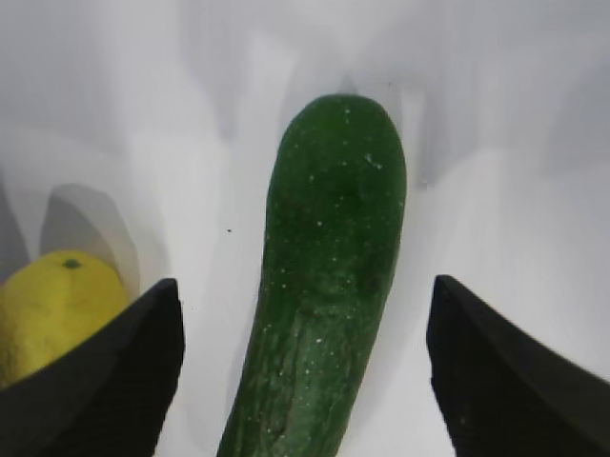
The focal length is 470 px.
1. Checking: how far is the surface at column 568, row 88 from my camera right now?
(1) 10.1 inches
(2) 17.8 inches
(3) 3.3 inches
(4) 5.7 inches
(4) 5.7 inches
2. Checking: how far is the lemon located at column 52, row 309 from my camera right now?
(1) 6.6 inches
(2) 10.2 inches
(1) 6.6 inches
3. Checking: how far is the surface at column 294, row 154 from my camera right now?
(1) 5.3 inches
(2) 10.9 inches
(1) 5.3 inches
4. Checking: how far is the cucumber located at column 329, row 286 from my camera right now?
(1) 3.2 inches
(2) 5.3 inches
(2) 5.3 inches
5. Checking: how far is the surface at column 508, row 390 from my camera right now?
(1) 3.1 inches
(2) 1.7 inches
(1) 3.1 inches
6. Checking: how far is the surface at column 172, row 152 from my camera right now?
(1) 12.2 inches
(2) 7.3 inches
(2) 7.3 inches
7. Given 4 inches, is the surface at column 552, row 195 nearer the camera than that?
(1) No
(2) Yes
(1) No
